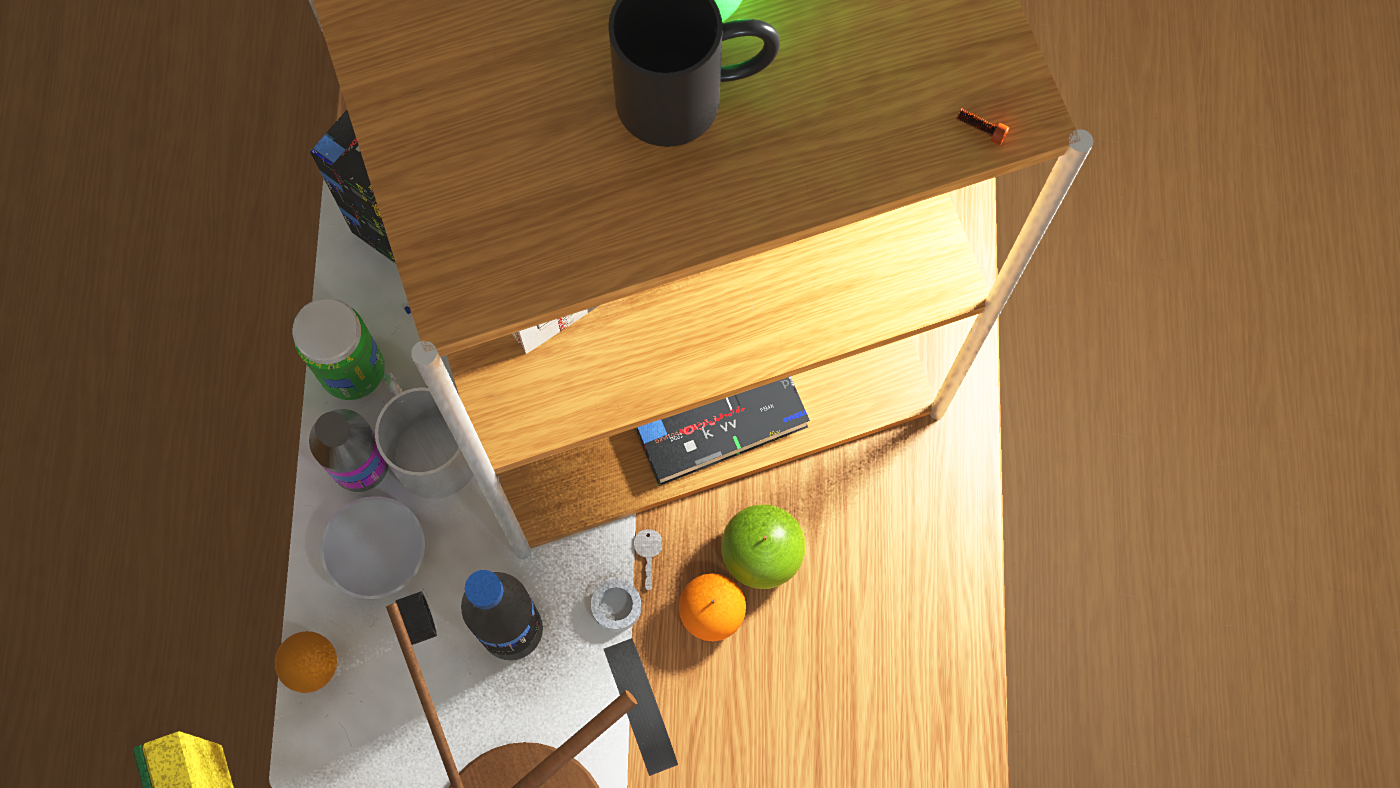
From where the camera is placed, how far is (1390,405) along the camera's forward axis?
8.394 feet

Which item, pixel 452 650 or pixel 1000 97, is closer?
pixel 1000 97

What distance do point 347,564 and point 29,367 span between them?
3.935 ft

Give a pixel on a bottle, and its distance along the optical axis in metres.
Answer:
(501,614), 1.418 metres

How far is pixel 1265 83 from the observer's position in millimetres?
2710

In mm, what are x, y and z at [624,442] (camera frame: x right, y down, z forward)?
(-74, 47, 1626)

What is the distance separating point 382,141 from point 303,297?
1.606 meters

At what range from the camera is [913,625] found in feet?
5.235

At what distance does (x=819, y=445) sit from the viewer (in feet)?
5.337

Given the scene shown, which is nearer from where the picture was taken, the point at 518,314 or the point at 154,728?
the point at 518,314

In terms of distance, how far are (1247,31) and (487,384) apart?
186.7 cm

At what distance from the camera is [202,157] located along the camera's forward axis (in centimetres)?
266.0

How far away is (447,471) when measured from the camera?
155.1 cm

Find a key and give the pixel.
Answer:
(648, 550)

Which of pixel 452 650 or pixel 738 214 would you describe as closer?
pixel 738 214

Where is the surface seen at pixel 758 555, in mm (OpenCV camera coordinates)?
(54, 149, 1541)

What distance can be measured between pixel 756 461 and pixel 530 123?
2.101ft

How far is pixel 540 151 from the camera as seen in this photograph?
1043 millimetres

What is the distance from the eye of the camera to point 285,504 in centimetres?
250.3
